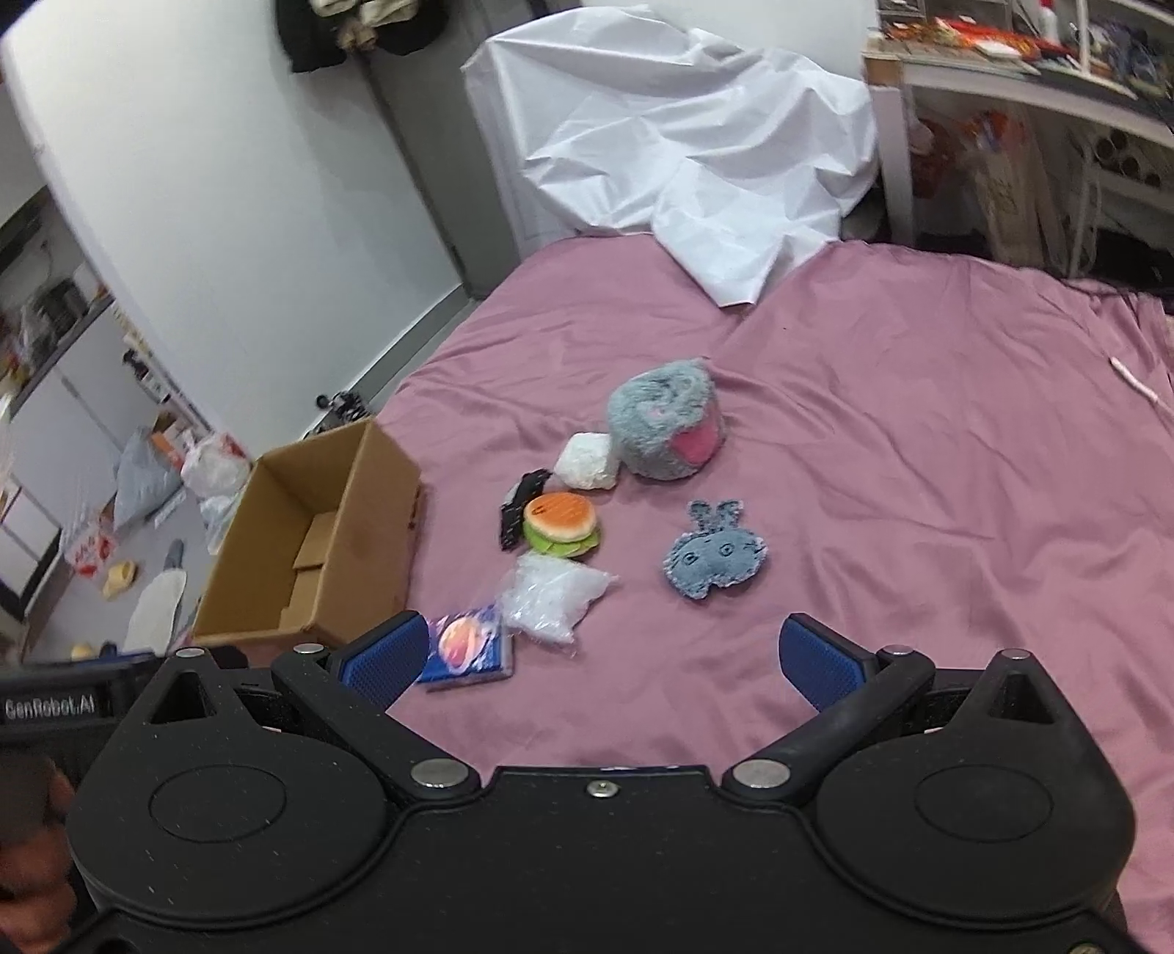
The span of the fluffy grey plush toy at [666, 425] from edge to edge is 7.5 cm.
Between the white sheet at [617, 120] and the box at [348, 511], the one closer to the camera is the box.
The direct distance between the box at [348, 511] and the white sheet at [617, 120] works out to 70.9 cm.
